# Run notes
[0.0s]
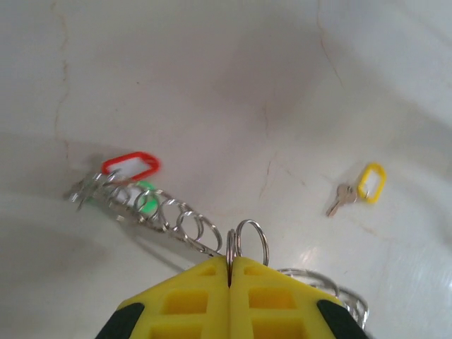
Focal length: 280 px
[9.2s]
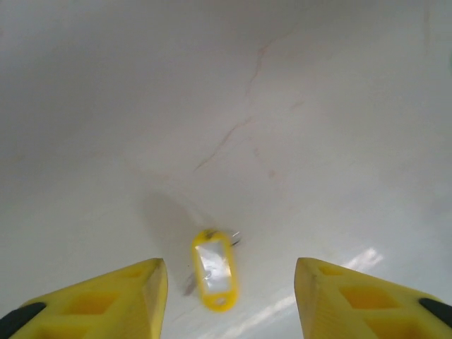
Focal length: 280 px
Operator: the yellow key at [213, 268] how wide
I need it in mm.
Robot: It measures about 24 mm.
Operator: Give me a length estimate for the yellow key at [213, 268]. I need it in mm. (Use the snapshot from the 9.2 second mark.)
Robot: Roughly 46 mm.
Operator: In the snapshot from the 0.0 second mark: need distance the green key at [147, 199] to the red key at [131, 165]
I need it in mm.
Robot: roughly 29 mm
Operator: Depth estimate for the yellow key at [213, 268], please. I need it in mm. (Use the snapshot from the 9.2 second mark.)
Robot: About 160 mm.
